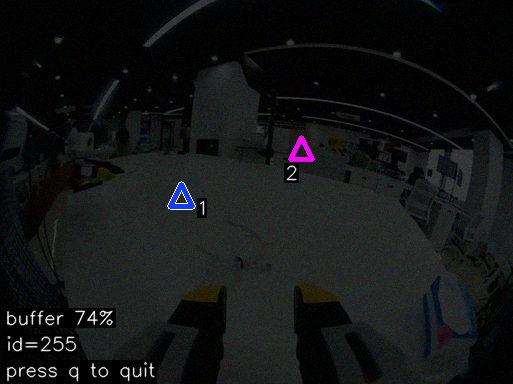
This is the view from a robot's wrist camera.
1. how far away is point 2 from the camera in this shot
125.8 inches
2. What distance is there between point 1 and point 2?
124.2 inches
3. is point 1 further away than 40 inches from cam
nope
